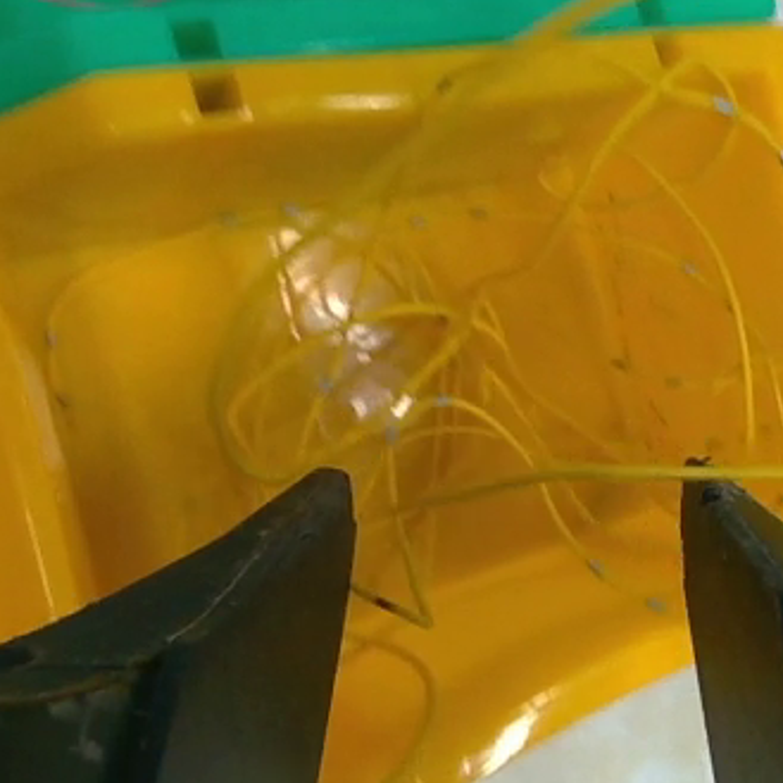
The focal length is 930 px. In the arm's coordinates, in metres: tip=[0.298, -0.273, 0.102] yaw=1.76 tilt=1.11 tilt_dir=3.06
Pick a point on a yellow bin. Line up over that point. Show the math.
Yellow bin: at (53, 262)
Spot straight below the gripper: (350, 501)
Offset right in the picture ≈ -0.069 m
Offset up in the picture ≈ 0.049 m
Picture right, in the arm's axes = (cos(yaw), sin(yaw)) = (cos(1.76), sin(1.76)) = (-0.188, 0.982)
Picture up, in the arm's axes = (-sin(yaw), cos(yaw)) = (-0.982, -0.188)
Move = offset right · picture right + offset up · picture up = -0.069 · (-0.188, 0.982) + 0.049 · (-0.982, -0.188) = (-0.035, -0.077) m
New position = tip + move = (0.298, -0.273) + (-0.035, -0.077) = (0.263, -0.350) m
Distance to move = √((-0.035)² + (-0.077)²) = 0.085 m
Lined up already (within 0.02 m)? 0.085 ≥ 0.02, so no
